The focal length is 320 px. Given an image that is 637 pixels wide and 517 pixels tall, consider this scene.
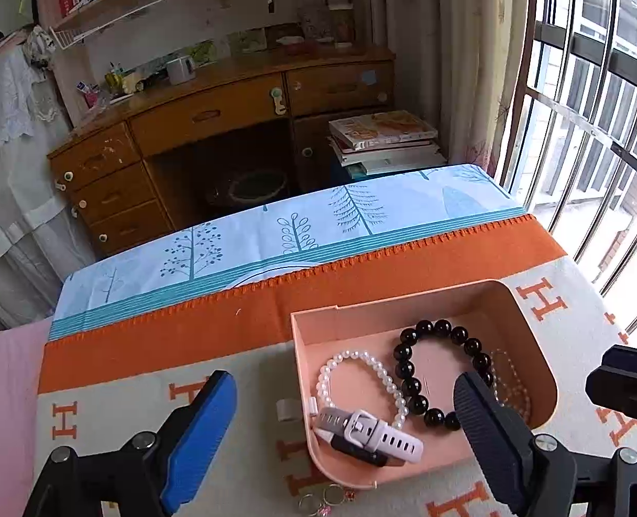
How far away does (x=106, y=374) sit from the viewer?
0.268 m

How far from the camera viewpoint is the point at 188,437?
0.073 metres

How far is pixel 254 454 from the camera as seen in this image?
0.679 ft

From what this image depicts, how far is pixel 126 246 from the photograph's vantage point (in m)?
1.098

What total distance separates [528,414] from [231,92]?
98.3 cm

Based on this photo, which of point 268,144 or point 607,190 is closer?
point 607,190

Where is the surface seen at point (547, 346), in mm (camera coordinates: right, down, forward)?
(208, 75, 231)

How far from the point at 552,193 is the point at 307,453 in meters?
1.414

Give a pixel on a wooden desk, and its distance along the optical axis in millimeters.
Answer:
(218, 114), 873 millimeters

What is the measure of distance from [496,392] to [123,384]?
1.110ft

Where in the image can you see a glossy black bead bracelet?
[427,371]

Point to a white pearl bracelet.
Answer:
[359,381]

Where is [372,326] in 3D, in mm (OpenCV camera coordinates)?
(44, 55, 256)

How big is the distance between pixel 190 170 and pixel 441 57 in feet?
3.419

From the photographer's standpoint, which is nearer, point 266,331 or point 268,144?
point 266,331

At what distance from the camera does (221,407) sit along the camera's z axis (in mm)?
98

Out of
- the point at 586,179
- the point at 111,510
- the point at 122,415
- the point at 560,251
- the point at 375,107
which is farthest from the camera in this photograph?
the point at 586,179

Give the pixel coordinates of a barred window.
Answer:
(632, 120)

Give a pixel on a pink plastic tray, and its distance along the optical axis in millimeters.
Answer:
(427, 303), 244 millimeters

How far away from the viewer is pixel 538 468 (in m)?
0.053

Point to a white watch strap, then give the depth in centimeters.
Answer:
(375, 434), 16.0 centimeters

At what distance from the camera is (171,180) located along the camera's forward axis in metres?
1.088

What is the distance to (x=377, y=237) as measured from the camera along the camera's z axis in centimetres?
35.2
